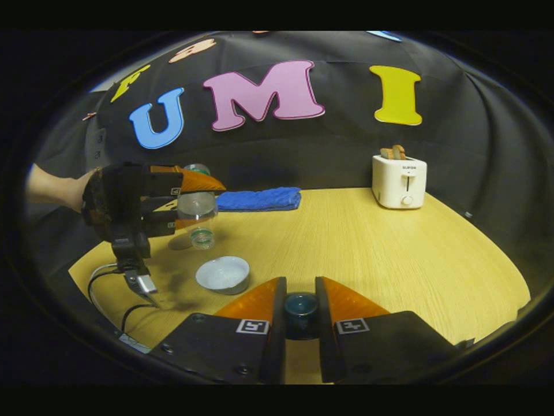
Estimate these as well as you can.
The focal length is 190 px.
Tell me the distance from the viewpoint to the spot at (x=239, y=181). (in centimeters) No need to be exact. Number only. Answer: 72
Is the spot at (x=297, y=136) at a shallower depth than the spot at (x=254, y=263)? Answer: No
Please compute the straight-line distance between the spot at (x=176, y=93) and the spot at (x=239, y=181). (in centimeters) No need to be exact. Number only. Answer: 51
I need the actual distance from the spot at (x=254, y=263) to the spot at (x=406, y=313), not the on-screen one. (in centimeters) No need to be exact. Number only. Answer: 30
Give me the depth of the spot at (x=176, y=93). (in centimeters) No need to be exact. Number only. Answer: 51
